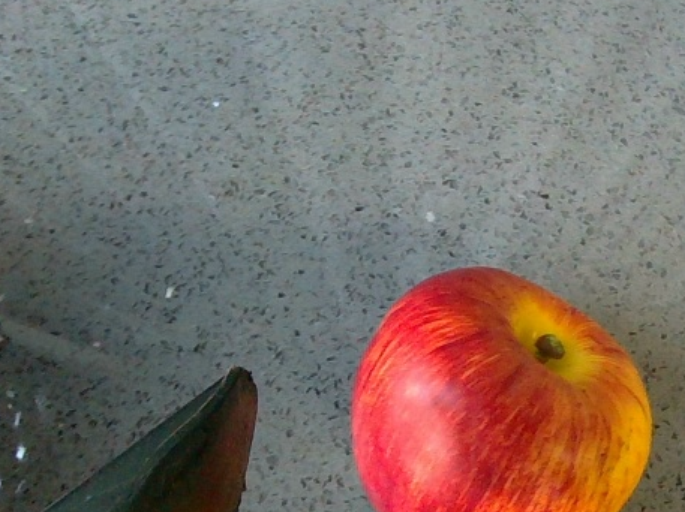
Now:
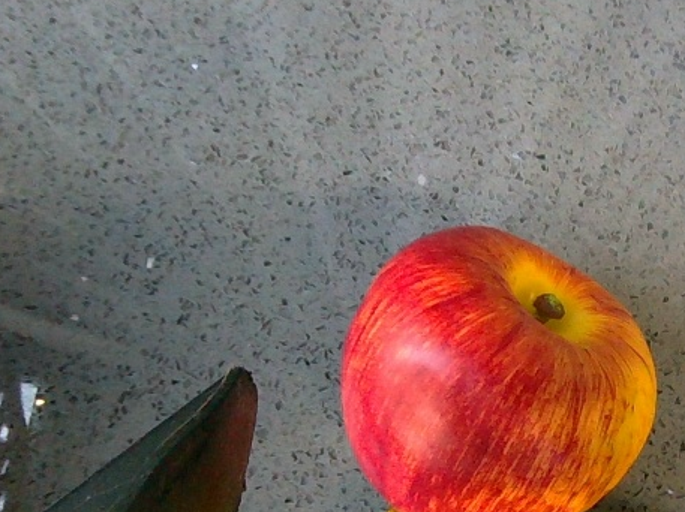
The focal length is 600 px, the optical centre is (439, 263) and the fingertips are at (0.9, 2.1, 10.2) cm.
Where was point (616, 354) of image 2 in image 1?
[613, 394]
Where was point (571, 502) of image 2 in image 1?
out of view
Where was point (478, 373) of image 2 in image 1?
[482, 412]
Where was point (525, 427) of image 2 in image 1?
[525, 464]
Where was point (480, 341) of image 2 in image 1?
[484, 381]
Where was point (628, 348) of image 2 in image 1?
[624, 388]
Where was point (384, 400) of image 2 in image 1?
[393, 434]
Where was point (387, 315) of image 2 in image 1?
[397, 354]
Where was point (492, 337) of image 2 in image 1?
[495, 378]
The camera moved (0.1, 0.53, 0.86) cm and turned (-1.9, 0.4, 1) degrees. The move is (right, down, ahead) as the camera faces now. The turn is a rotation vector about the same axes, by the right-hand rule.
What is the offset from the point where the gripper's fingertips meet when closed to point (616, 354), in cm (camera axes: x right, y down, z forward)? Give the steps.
In image 1: (613, 394)
Lens distortion: small, but there's too little parallax to triangulate reliably
Depth: about 13.0 cm
Right of the camera = (x - centre x) * depth / focal length = (616 - 439) * 13.0 / 600 = 3.8 cm
Down from the camera = (y - centre y) * depth / focal length = (354 - 263) * 13.0 / 600 = 2.0 cm
Offset = (right, down, depth) - fingertips = (3.8, 2.0, 13.0) - (0.9, 2.1, 10.2) = (2.9, -0.1, 2.8) cm
Between the fingers? no
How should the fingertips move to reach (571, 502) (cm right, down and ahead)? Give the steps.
In image 1: out of view, so can't triangulate
Depth: about 12.4 cm
Right of the camera = (x - centre x) * depth / focal length = (571 - 439) * 12.4 / 600 = 2.7 cm
Down from the camera = (y - centre y) * depth / focal length = (502 - 263) * 12.4 / 600 = 4.9 cm
Offset = (right, down, depth) - fingertips = (2.7, 4.9, 12.4) - (0.9, 2.1, 10.2) = (1.8, 2.8, 2.2) cm
Between the fingers? no
